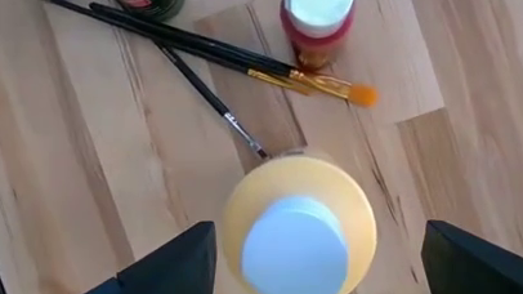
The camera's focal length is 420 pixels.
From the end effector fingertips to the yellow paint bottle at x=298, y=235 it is 0.9cm.
